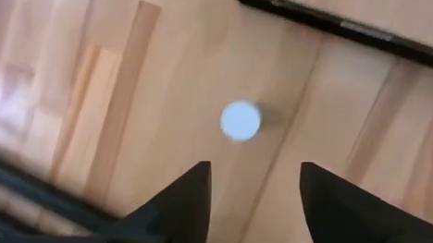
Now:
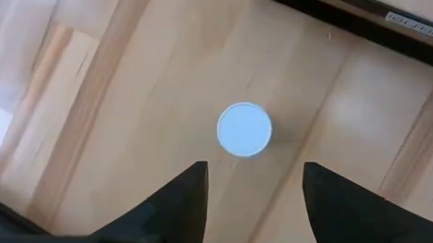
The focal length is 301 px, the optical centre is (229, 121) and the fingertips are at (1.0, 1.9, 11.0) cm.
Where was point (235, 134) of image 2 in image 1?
[233, 127]
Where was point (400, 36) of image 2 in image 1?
[357, 33]
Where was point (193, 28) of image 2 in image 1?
[195, 37]
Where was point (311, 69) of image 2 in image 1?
[291, 63]
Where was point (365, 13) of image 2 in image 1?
[328, 19]
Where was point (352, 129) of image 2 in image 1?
[327, 109]
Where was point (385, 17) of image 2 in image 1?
[341, 24]
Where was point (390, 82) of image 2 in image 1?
[355, 68]
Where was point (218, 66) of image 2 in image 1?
[218, 68]
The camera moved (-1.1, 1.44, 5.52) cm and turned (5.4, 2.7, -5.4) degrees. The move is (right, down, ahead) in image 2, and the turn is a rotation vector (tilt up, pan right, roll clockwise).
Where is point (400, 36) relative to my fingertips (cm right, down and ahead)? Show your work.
Same point in image 1: (357, 33)
Lens distortion: small
With the camera's turn undone = (357, 33) rotated by (-5.4, -2.7, 5.4) degrees = (344, 76)
Parallax in x = 344 − 400 = -56 px
Pixels from centre = 344 − 229 = 115 px
Depth = (focal length × move right − pixels from centre × move ahead) / parallax = (301 × (-1.1) − 115 × 5.52) / (-56) = (-331.1 − 634.8) / (-56) = -965.9 / (-56) = 17.2 cm
Right of the camera = (x − centre x) × depth / focal length = (400 − 229) × 17.2 / 301 = 9.8 cm
Down from the camera = (y − centre y) × depth / focal length = (36 − 121) × 17.2 / 301 = -4.9 cm
From the fingertips = (right, down, depth) − fingertips = (9.8, -4.9, 17.2) − (1.0, 1.9, 11.0) = (8.8, -6.8, 6.2) cm
Between the fingers? no
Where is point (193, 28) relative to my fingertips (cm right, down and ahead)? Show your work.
Same point in image 1: (195, 37)
Lens distortion: small
With the camera's turn undone = (195, 37) rotated by (-5.4, -2.7, 5.4) degrees = (188, 63)
Parallax in y = 63 − 28 = 35 px
Pixels from centre = 63 − 121 = -58 px
Depth = (focal length × move down − pixels from centre × move ahead) / parallax = (301 × 1.44 − (-58) × 5.52) / 35 = (433.44 − (-320.16)) / 35 = 753.6 / 35 = 21.5 cm
Right of the camera = (x − centre x) × depth / focal length = (193 − 229) × 21.5 / 301 = -2.6 cm
Down from the camera = (y − centre y) × depth / focal length = (28 − 121) × 21.5 / 301 = -6.6 cm
From the fingertips = (right, down, depth) − fingertips = (-2.6, -6.6, 21.5) − (1.0, 1.9, 11.0) = (-3.6, -8.5, 10.5) cm
Between the fingers? no
